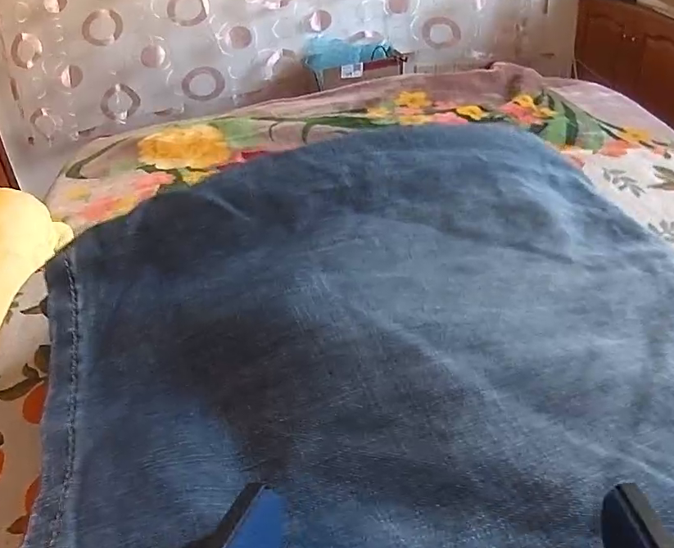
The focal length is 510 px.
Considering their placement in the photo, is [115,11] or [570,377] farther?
[115,11]

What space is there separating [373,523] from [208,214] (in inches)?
5.73

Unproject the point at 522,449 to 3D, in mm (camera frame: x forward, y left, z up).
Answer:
(118, -47, -45)

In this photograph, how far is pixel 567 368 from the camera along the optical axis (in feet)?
0.462

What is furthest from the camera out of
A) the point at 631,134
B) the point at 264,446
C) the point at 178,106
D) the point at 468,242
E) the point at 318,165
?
the point at 178,106

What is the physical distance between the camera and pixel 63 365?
17.3 centimetres

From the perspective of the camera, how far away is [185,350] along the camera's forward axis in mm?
164

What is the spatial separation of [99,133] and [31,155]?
30.9cm

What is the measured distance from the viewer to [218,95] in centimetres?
181.7

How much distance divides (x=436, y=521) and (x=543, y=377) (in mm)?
57

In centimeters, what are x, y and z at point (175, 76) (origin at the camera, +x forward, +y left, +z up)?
(173.6, 62.4, 74.8)

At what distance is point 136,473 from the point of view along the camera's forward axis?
13.1 cm

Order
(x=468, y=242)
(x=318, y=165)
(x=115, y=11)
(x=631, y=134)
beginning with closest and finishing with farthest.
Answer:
(x=468, y=242) → (x=318, y=165) → (x=631, y=134) → (x=115, y=11)

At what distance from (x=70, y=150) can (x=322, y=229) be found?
1.963 metres

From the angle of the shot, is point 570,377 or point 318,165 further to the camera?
point 318,165

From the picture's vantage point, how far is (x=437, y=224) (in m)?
0.200

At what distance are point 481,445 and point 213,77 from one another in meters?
1.907

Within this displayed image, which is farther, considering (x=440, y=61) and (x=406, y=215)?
(x=440, y=61)

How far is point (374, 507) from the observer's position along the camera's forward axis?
112 mm

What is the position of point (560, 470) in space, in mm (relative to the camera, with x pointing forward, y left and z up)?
(112, -56, -49)

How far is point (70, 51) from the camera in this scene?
5.137 feet

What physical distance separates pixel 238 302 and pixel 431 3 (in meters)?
1.931

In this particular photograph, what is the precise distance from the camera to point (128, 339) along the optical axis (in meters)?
0.175
